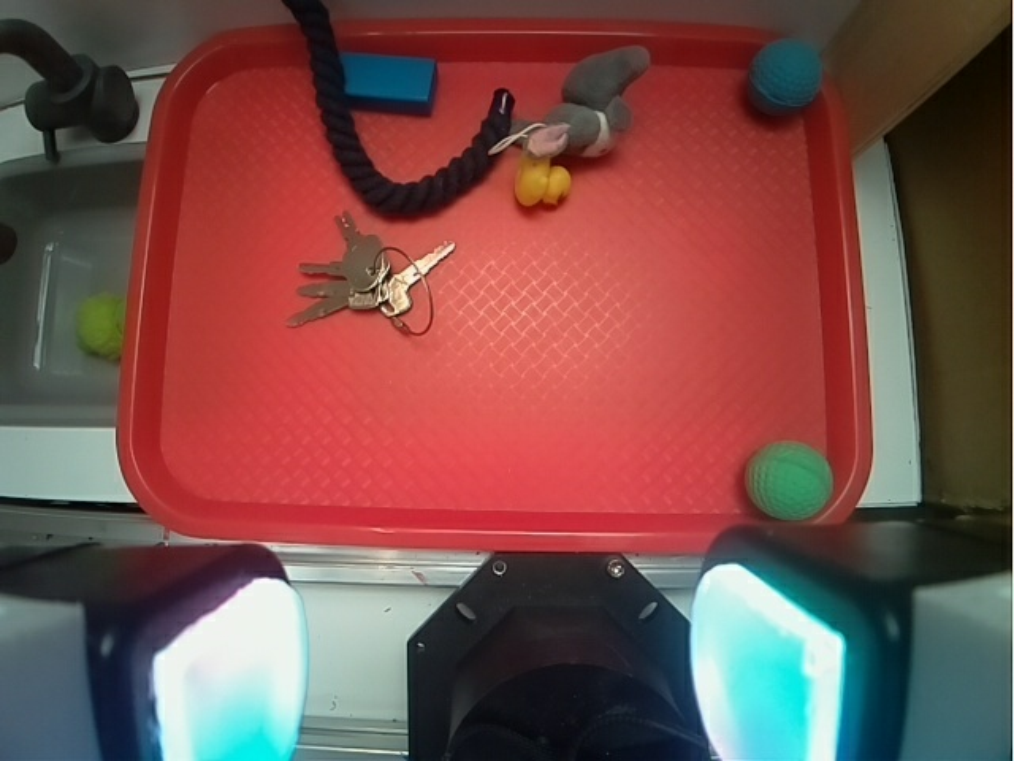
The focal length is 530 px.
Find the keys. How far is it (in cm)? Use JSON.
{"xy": [360, 281], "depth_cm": 30.7}
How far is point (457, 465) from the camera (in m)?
0.302
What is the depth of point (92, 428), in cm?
32.6
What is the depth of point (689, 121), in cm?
30.8
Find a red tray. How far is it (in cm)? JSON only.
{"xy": [634, 395], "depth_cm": 30.3}
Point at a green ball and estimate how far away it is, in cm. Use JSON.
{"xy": [789, 482], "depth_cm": 27.2}
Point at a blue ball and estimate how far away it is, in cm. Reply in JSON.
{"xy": [783, 75], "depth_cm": 27.7}
